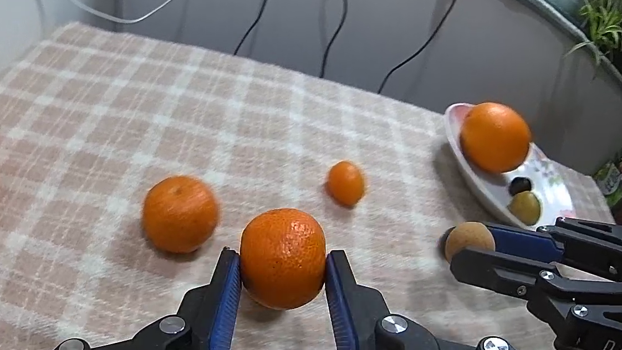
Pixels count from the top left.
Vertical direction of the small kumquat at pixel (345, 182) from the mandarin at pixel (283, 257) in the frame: up
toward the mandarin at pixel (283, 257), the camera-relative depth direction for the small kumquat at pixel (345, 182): closer
